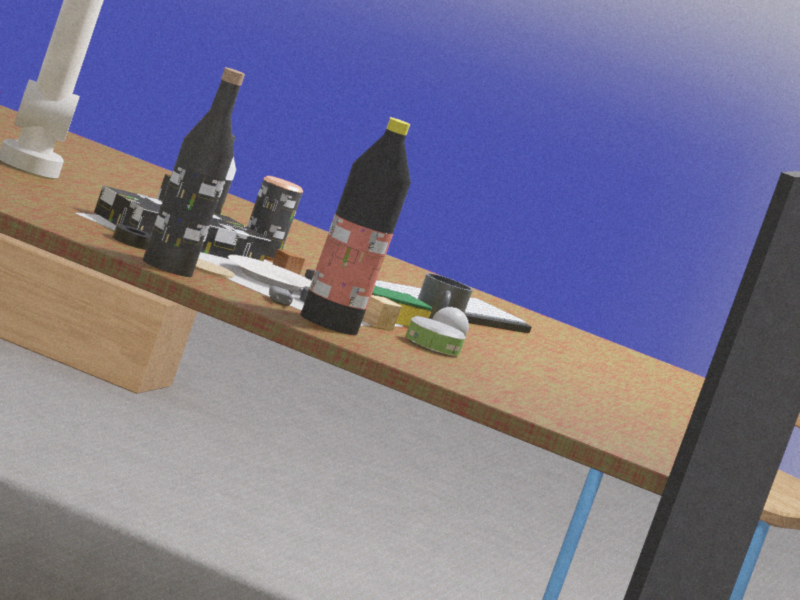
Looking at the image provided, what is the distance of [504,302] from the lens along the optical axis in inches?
210.42

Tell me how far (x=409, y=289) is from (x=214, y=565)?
909 millimetres

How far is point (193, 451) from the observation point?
651.6cm

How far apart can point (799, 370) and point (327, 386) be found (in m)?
2.95

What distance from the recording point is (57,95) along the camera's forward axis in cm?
486.4

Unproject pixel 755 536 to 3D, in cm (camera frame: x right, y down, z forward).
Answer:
(63.4, 42.2, 546.8)

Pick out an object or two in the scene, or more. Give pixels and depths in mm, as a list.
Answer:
- bottle [360,234]: 4361 mm
- plug [280,296]: 4447 mm

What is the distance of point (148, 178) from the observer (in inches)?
209.38

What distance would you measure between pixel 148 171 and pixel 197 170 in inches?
41.66

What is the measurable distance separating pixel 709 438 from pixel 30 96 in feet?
4.24

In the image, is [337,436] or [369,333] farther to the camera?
[337,436]

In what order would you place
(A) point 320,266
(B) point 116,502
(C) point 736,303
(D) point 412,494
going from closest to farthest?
1. (C) point 736,303
2. (A) point 320,266
3. (B) point 116,502
4. (D) point 412,494

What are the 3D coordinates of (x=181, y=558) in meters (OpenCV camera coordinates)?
(-0.398, 0.471, 5.584)

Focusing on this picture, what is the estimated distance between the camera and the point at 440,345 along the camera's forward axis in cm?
450.6

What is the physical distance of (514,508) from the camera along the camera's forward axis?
7122 mm

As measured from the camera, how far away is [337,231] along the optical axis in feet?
14.36

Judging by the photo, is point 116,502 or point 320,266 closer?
point 320,266

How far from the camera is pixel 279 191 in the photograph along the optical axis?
4833mm
